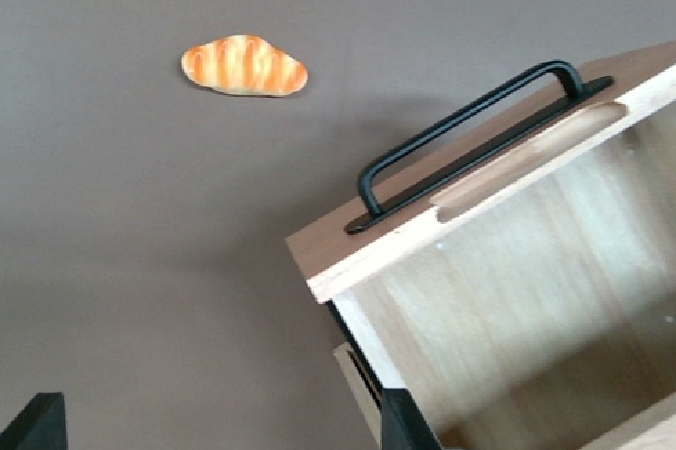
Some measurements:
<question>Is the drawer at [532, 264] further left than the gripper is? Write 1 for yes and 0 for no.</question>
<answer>0</answer>
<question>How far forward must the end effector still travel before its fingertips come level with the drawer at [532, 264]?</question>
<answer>about 0.252 m</answer>
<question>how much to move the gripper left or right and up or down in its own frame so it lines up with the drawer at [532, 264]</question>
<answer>right: 0.229 m and down: 0.039 m</answer>
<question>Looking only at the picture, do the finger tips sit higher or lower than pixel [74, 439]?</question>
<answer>higher</answer>
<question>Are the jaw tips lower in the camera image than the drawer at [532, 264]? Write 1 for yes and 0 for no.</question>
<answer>1</answer>
